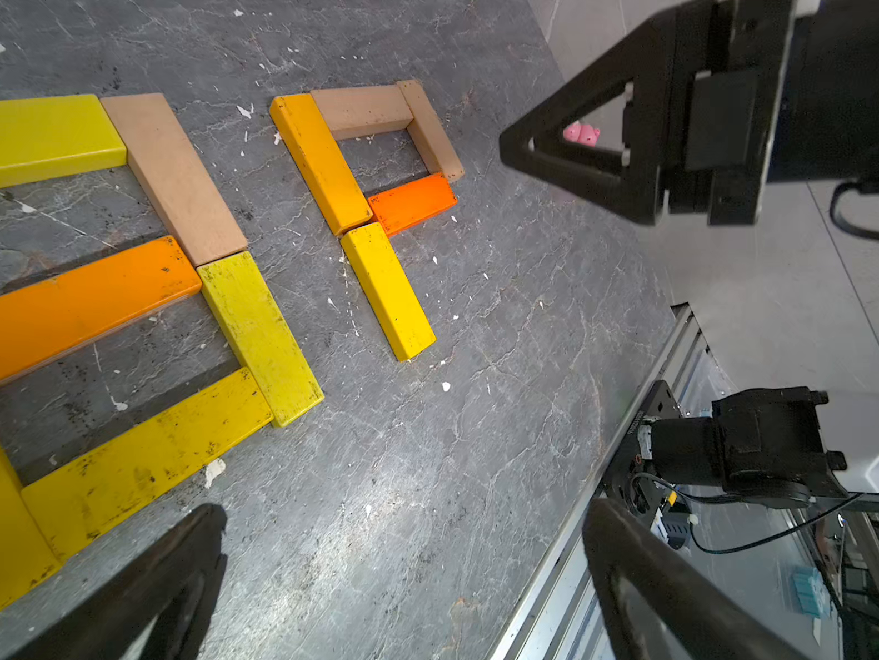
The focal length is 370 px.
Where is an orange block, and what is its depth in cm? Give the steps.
Location: (20, 330)
Edges: (56, 277), (81, 346)
Span in the image = √((81 − 56)² + (346 − 277)²) = 73 px
Physical span ≈ 2.9 cm
Distance = focal length × physical span / span in the image = 370 × 2.9 / 73 = 14.7 cm
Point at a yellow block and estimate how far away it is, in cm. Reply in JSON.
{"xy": [5, 142], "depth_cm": 15.8}
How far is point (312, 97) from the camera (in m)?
0.260
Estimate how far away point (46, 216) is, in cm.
17.1
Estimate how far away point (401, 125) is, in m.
0.317
